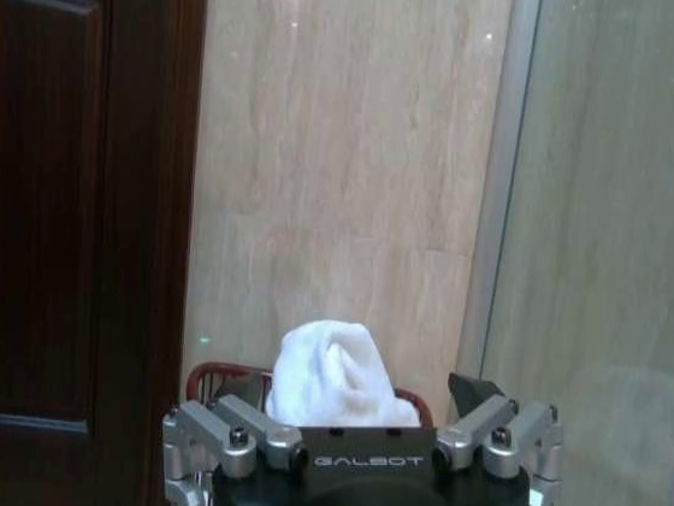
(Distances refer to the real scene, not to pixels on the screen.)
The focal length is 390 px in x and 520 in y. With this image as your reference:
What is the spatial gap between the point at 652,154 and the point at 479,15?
35.1 centimetres

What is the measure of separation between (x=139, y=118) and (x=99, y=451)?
1.694 ft

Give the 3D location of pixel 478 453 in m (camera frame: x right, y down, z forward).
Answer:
(0.053, 0.056, 0.144)

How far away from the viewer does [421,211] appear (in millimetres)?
690

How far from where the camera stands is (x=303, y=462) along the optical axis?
0.443ft

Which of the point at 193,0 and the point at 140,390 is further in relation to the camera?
the point at 140,390

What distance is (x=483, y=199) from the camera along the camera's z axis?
0.684 meters

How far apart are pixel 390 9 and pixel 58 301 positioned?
29.27 inches

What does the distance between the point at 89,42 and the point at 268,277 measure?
1.472 ft

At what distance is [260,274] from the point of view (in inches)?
26.73

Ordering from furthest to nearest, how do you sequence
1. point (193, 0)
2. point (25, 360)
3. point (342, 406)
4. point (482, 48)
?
1. point (25, 360)
2. point (482, 48)
3. point (193, 0)
4. point (342, 406)

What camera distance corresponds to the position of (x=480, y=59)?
0.667m

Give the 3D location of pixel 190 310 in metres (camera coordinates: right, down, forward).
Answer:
(-0.253, 0.074, 0.675)

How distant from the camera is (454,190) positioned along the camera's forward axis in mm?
691

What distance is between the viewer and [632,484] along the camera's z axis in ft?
1.221

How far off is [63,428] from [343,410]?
641 mm

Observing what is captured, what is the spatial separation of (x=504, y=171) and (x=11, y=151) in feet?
2.872

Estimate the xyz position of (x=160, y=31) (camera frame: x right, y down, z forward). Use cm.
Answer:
(-31.7, -29.8, 69.9)

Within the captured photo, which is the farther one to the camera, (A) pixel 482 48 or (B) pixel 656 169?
(A) pixel 482 48

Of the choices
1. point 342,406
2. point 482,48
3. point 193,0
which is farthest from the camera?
point 482,48

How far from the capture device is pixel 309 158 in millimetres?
662

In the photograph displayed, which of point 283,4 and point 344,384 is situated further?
point 283,4

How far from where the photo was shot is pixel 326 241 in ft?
2.240
